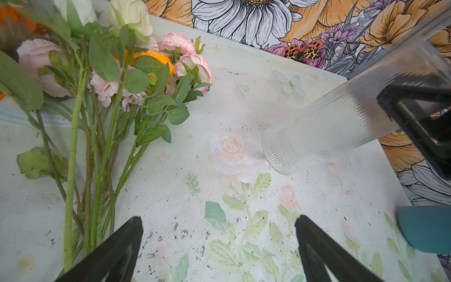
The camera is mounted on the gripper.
Question: On a round trip from its current spot to the pink bloom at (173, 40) and back, does the gripper's outbound leg head left in the camera view?
Answer: Yes

Question: Which direction, right or left, do you sweep the pink bloom to get it closer to the gripper, as the camera sees it?
Answer: Right

